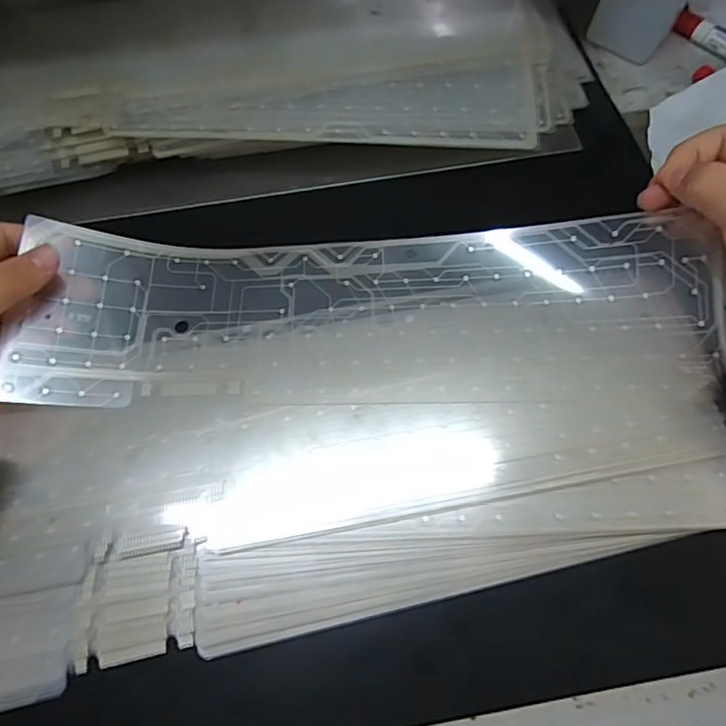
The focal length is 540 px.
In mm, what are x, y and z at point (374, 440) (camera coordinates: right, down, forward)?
(6, 42, 293)

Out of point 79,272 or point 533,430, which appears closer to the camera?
point 533,430

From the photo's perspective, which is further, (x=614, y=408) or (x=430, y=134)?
(x=430, y=134)

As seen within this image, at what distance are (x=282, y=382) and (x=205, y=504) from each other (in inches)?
3.04

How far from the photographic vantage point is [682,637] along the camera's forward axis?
0.27 meters

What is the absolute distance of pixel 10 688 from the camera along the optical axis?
0.26 metres

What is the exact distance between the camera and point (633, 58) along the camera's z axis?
0.42 metres

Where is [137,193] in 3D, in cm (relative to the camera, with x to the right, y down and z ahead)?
(-17.0, -12.7, 39.4)

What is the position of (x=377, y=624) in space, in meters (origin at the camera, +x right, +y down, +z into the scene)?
(0.007, 0.128, 0.268)

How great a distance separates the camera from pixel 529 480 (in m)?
0.28

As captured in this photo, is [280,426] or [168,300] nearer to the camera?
[280,426]

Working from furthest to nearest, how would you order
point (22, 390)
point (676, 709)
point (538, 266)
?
point (538, 266) → point (22, 390) → point (676, 709)

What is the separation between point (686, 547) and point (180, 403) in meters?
0.28

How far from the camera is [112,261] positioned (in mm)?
334

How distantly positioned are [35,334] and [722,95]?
49.0 centimetres

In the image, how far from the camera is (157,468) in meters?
0.29

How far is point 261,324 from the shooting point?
32.7 cm

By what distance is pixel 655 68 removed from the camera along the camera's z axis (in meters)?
0.42

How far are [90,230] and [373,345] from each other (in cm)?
19.5

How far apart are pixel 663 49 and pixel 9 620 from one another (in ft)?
1.95

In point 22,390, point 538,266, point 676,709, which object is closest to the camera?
point 676,709

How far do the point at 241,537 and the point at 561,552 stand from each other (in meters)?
0.16

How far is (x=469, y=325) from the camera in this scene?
32.1 centimetres
